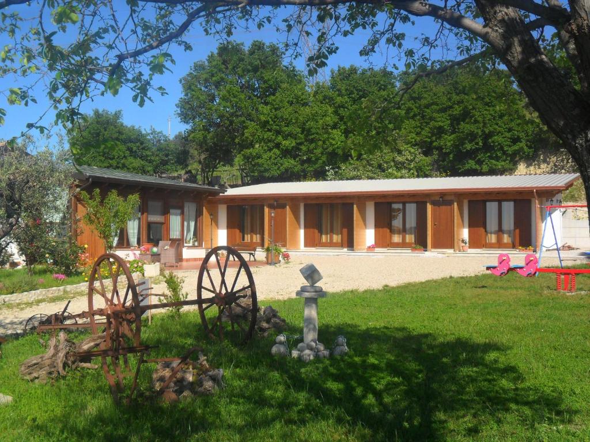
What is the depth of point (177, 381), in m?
4.75
